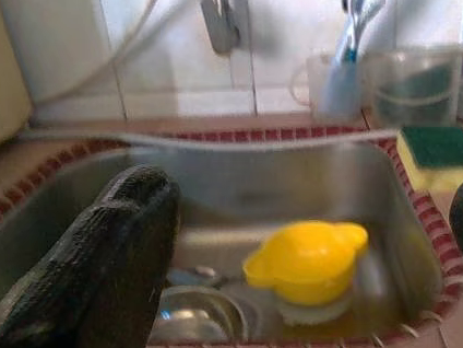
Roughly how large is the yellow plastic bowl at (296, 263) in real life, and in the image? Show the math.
Real span ~ 12.0 cm
Endpoints: (244, 263), (354, 263)
Apparent span = 354 - 244 = 110 px
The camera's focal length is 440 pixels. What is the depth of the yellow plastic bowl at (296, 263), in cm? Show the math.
Depth = focal length * real span / apparent span = 440 * 12.0 / 110 = 48.0 cm
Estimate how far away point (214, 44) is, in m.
0.516
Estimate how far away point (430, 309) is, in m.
0.277
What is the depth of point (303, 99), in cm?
60.6
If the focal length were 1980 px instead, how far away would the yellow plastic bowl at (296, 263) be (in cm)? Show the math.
Depth = focal length * real span / apparent span = 1980 * 12.0 / 110 = 216.0 cm
